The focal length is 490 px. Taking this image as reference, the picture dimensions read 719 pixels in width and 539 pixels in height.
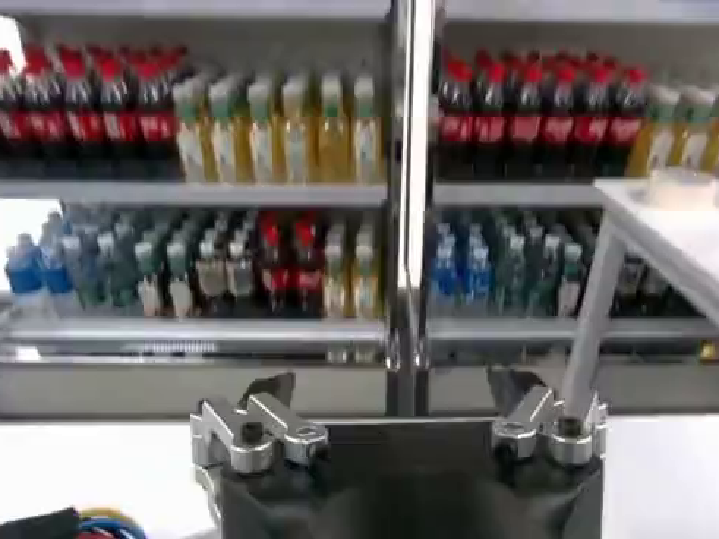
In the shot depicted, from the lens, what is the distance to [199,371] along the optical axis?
44.59 inches

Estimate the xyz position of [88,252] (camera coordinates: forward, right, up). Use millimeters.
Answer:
(1114, -607, 37)

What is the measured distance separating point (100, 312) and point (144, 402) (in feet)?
0.776

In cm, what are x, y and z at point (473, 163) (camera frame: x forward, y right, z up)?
(103.5, 24.7, 22.8)

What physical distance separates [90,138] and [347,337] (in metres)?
0.680

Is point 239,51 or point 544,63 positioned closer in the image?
point 544,63

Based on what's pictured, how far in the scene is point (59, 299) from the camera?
1162mm

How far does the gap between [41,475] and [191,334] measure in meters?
0.856

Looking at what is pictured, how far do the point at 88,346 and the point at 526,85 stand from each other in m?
1.128

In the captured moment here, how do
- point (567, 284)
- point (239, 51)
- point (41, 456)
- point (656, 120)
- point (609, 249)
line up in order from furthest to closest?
point (239, 51) > point (567, 284) > point (656, 120) > point (609, 249) > point (41, 456)

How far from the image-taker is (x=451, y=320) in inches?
45.13

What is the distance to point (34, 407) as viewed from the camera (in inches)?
46.13

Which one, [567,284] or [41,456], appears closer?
[41,456]

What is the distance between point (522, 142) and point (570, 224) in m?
0.323

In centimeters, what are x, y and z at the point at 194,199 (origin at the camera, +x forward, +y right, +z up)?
(103.3, -34.4, 14.5)

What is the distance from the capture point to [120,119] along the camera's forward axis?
0.997m

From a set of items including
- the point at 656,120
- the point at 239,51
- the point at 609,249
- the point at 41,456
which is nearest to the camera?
the point at 41,456

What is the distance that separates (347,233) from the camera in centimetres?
122.8

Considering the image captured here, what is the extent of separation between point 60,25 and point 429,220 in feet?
3.401

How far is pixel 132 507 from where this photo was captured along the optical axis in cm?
28.3

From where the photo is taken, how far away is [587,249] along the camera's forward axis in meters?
1.099

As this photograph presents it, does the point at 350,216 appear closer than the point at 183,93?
No

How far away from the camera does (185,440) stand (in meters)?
0.327
